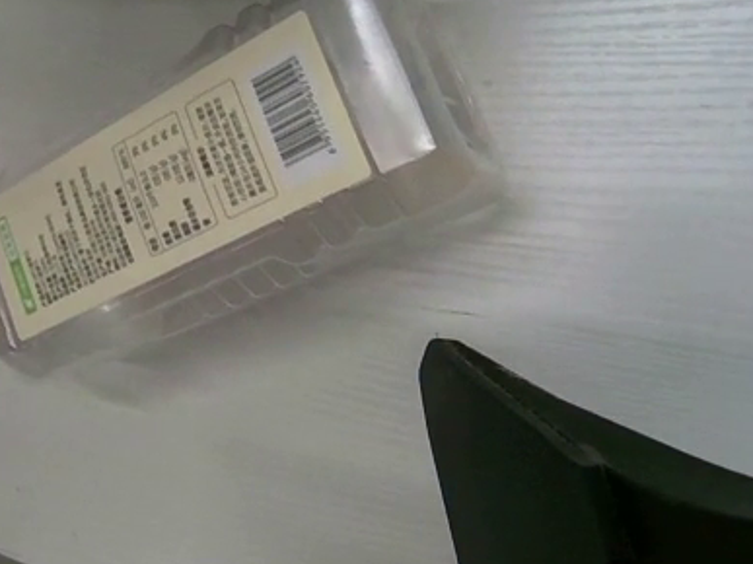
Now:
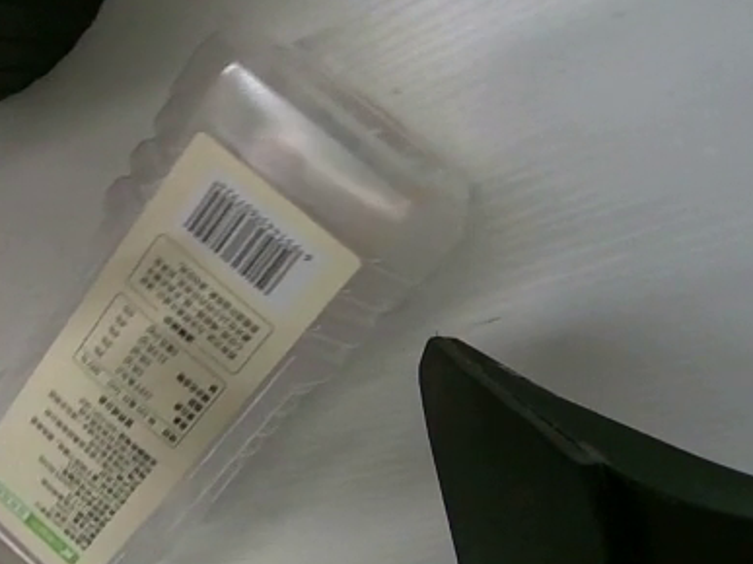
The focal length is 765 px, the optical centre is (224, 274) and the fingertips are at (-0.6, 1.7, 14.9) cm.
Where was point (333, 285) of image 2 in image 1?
[340, 182]
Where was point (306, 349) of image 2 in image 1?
[294, 226]
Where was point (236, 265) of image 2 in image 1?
[275, 131]
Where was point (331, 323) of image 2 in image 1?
[324, 215]
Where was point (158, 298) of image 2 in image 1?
[202, 129]
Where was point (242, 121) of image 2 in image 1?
[338, 17]
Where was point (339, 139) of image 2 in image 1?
[407, 71]
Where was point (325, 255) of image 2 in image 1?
[346, 155]
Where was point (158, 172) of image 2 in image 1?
[254, 30]
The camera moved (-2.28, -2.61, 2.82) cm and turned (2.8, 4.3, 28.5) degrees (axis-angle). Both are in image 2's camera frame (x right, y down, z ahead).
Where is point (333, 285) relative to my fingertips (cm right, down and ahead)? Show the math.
Match in image 1: (340, 182)
Lens distortion: small
Corrected for the turn = (340, 182) rotated by (-2.8, -4.3, -28.5) degrees = (236, 189)
Parallax in x = 236 - 333 = -97 px
Pixels from centre = 236 - 224 = 12 px
Depth = (focal length * move right - pixels from centre * move ahead) / parallax = (765 * (-2.28) - 12 * 2.82) / (-97) = (-1744.2 - 33.84) / (-97) = -1778.04 / (-97) = 18.3 cm
Right of the camera = (x - centre x) * depth / focal length = (333 - 224) * 18.3 / 765 = 2.6 cm
Down from the camera = (y - centre y) * depth / focal length = (285 - 274) * 18.3 / 765 = 0.3 cm
From the fingertips = (right, down, depth) - fingertips = (2.6, 0.3, 18.3) - (-0.6, 1.7, 14.9) = (3.2, -1.4, 3.4) cm
Would the fingertips close on that exact spot? no
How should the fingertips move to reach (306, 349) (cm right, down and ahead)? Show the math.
Match in image 1: (294, 226)
Lens distortion: small
Corrected for the turn = (294, 226) rotated by (-2.8, -4.3, -28.5) degrees = (217, 249)
Parallax in y = 249 - 349 = -100 px
Pixels from centre = 249 - 274 = -25 px
Depth = (focal length * move down - pixels from centre * move ahead) / parallax = (765 * (-2.61) - (-25) * 2.82) / (-100) = (-1996.65 - (-70.5)) / (-100) = -1926.15 / (-100) = 19.3 cm
Right of the camera = (x - centre x) * depth / focal length = (306 - 224) * 19.3 / 765 = 2.1 cm
Down from the camera = (y - centre y) * depth / focal length = (349 - 274) * 19.3 / 765 = 1.9 cm
From the fingertips = (right, down, depth) - fingertips = (2.1, 1.9, 19.3) - (-0.6, 1.7, 14.9) = (2.7, 0.2, 4.4) cm
Would the fingertips close on that exact spot? no
